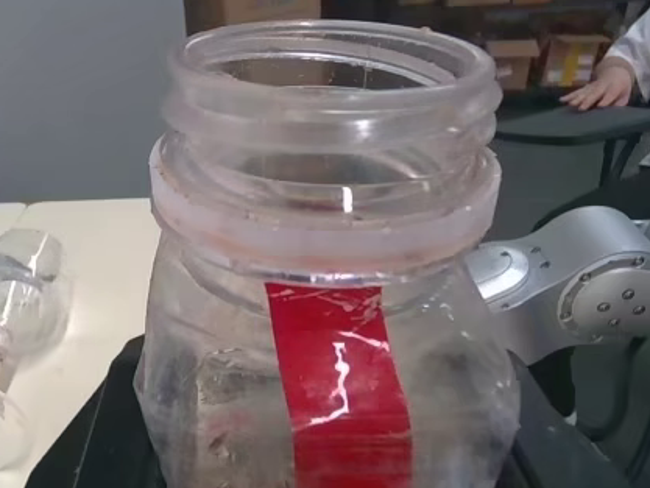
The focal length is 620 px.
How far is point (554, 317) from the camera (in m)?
0.278
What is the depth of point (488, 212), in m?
0.065
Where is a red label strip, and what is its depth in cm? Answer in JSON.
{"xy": [349, 417], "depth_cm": 6.0}
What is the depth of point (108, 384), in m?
0.074
